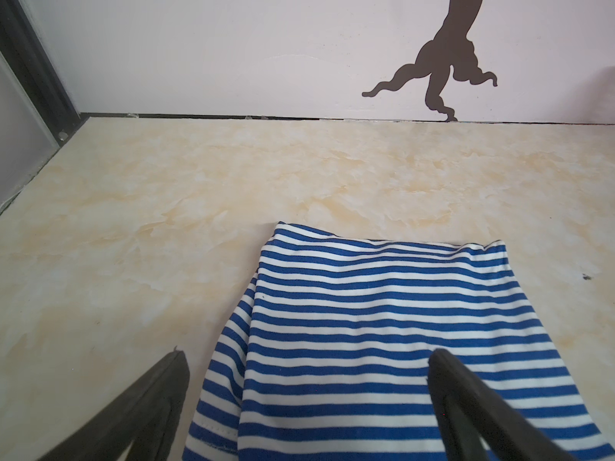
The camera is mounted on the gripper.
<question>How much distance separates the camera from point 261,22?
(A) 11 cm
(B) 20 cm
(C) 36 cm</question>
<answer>(C) 36 cm</answer>
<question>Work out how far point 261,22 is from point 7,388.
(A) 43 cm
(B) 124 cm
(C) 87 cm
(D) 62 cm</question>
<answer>(A) 43 cm</answer>
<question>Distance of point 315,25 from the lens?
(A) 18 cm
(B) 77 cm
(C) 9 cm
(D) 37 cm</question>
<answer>(D) 37 cm</answer>
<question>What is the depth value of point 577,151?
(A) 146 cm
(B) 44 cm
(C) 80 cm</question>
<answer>(B) 44 cm</answer>
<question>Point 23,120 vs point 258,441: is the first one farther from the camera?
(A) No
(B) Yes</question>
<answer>(B) Yes</answer>
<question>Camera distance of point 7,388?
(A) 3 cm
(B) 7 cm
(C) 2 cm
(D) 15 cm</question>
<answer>(D) 15 cm</answer>
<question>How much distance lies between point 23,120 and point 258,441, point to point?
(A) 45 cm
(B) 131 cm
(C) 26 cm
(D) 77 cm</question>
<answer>(A) 45 cm</answer>
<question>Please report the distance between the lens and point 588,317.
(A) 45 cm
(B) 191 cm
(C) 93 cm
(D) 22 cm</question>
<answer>(D) 22 cm</answer>
